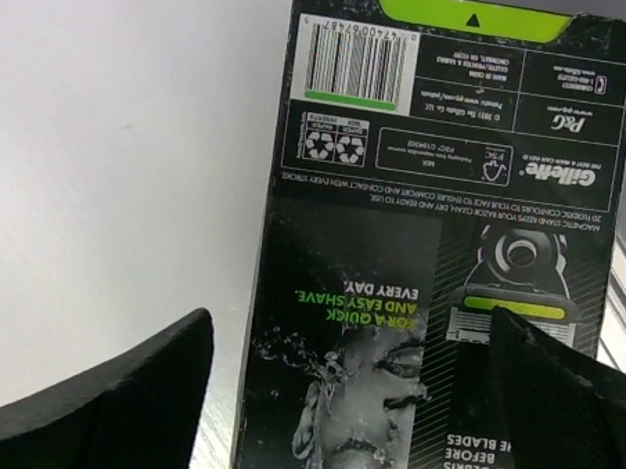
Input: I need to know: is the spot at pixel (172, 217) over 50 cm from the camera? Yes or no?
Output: No.
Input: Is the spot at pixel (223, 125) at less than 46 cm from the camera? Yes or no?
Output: Yes.
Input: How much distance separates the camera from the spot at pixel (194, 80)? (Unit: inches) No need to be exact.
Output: The spot at pixel (194, 80) sits about 8 in away.
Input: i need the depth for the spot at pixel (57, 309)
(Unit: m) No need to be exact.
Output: 0.20 m from the camera.
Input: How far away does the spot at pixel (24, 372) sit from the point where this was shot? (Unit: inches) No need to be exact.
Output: Estimated at 8 in.
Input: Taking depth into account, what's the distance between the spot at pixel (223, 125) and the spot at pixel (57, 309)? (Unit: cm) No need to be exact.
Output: 9 cm
